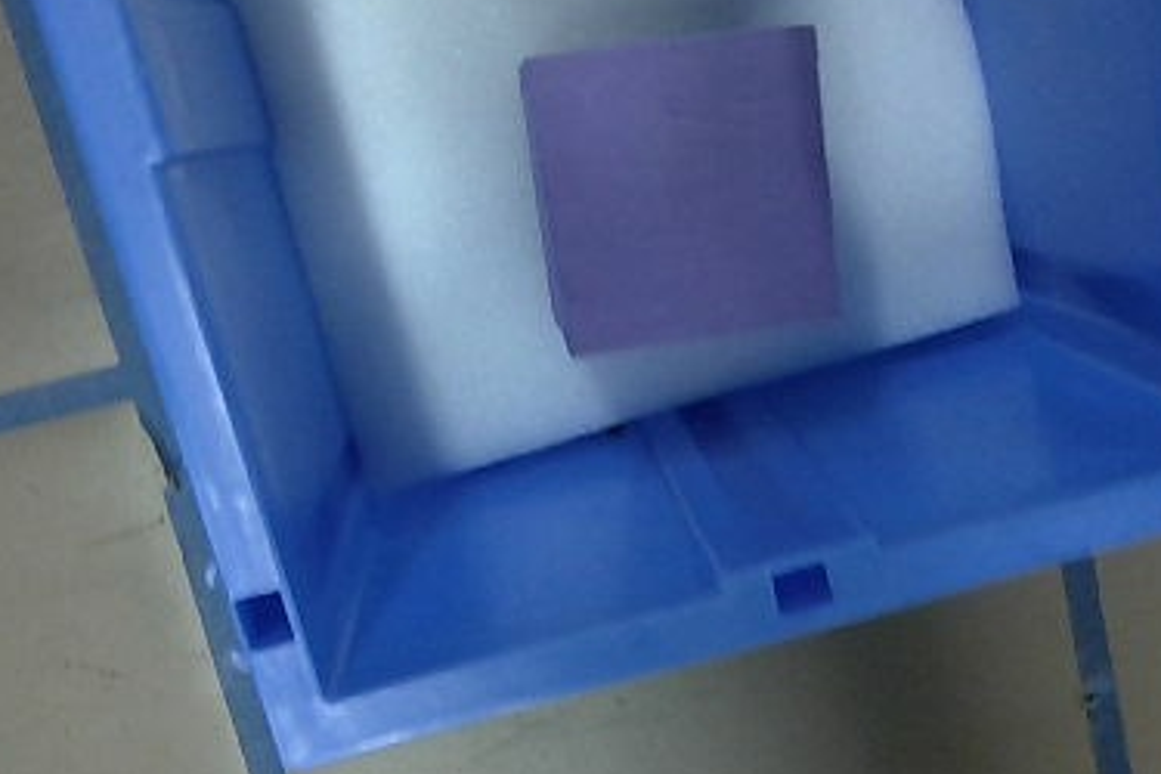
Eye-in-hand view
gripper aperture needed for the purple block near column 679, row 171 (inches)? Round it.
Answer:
Around 2 in.
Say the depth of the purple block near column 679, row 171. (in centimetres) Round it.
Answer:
Around 28 cm.
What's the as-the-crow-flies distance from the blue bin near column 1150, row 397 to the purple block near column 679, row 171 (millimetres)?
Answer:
Around 108 mm.
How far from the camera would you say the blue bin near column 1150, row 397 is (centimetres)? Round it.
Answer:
Around 30 cm.
